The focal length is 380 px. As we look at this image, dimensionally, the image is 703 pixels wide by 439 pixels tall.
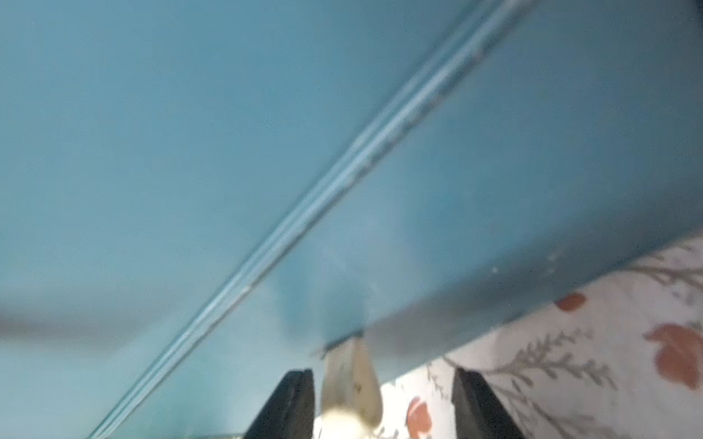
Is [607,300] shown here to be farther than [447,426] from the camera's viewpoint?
No

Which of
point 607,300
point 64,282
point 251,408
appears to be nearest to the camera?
point 64,282

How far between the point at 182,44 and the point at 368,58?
18mm

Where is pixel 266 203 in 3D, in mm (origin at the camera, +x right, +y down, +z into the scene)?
(-12, -2, 53)

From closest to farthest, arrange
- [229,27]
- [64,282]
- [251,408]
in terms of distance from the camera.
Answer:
[229,27] → [64,282] → [251,408]

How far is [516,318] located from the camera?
0.105 meters

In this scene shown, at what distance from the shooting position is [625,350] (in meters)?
0.084

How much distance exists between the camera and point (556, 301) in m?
0.098

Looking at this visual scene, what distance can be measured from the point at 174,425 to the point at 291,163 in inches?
5.39

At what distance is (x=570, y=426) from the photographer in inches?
3.60

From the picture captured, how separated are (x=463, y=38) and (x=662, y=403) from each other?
0.085 meters

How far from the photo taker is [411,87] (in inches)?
1.59

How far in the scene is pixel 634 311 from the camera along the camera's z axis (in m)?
0.083

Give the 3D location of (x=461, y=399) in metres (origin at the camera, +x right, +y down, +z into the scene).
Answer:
(0.026, 0.039, 0.091)

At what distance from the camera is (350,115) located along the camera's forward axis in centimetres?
4.3

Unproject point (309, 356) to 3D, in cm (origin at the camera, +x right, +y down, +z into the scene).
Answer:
(-1.1, 3.5, 11.0)

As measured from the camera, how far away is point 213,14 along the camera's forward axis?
0.112 feet

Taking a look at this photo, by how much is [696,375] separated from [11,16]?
0.378 ft

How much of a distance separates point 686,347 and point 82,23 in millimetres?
109

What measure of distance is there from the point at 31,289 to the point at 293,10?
58 millimetres

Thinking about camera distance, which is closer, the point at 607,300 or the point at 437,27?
the point at 437,27

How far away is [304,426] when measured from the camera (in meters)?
0.097
